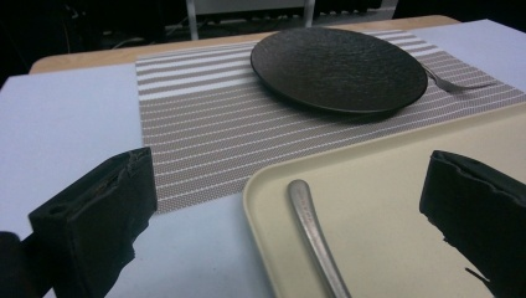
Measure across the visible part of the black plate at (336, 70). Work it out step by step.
Actual size ≈ 20.2 cm
Edge pixels: (251, 55), (426, 85)
Size in pixels = √((426 - 251)² + (85 - 55)²) = 178 px
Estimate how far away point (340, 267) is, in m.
0.170
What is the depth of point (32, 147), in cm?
23.8
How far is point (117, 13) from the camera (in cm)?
150.7
